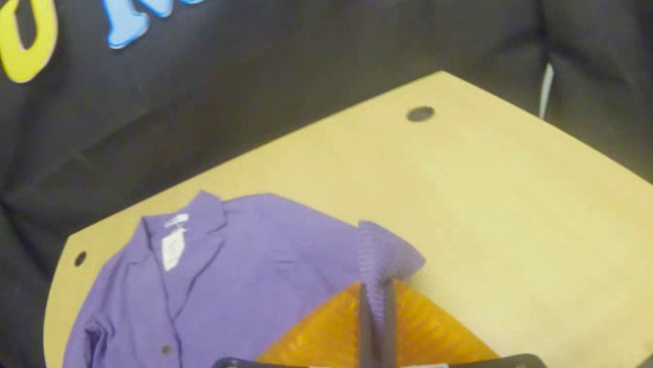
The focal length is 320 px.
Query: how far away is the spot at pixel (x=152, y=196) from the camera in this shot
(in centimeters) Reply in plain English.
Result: Judging by eye, the spot at pixel (x=152, y=196) is 65.3 cm from the camera.
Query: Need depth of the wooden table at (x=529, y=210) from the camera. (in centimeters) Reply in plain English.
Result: In camera coordinates, the wooden table at (x=529, y=210) has a depth of 29.9 cm.
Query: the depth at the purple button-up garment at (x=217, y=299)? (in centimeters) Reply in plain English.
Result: The camera is separated from the purple button-up garment at (x=217, y=299) by 34.9 cm.
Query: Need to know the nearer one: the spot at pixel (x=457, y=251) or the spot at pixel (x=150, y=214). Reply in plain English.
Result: Comparing how far the spot at pixel (x=457, y=251) and the spot at pixel (x=150, y=214) are from the camera, the nearer is the spot at pixel (x=457, y=251).
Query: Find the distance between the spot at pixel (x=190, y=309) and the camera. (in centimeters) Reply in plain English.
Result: The photo places the spot at pixel (x=190, y=309) at a depth of 35.1 cm.
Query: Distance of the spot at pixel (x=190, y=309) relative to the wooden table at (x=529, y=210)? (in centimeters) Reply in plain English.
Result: The wooden table at (x=529, y=210) and the spot at pixel (x=190, y=309) sit about 43.2 cm from each other.
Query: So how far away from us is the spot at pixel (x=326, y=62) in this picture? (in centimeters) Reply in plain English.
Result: In camera coordinates, the spot at pixel (x=326, y=62) has a depth of 57.1 cm.
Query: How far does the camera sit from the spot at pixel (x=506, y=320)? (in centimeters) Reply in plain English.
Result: The distance from the camera to the spot at pixel (x=506, y=320) is 22.4 cm.
